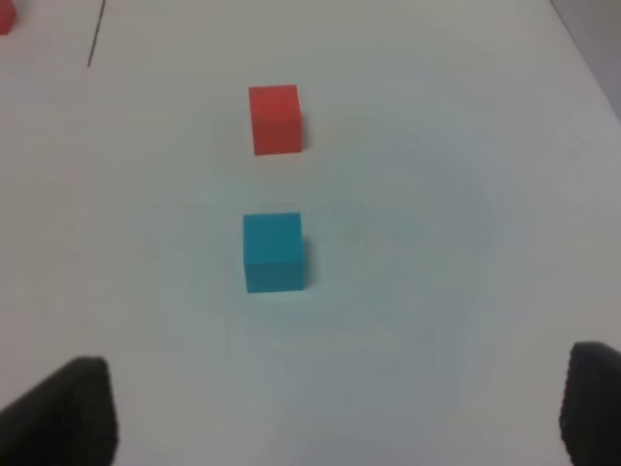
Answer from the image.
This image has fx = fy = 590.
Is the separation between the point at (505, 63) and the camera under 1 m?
yes
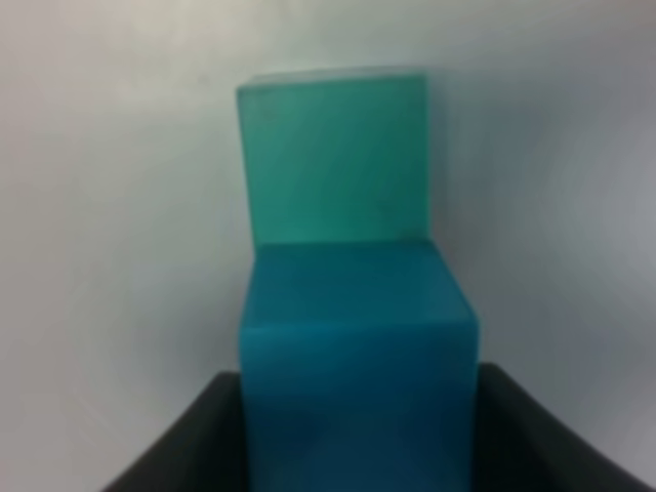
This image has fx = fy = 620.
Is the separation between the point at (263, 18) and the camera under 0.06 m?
no
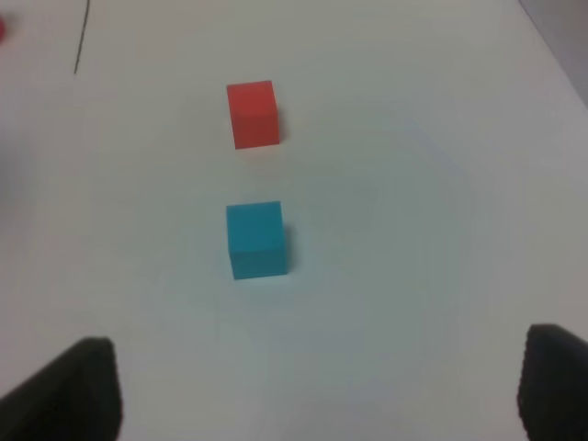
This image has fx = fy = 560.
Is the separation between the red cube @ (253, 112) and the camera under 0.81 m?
yes
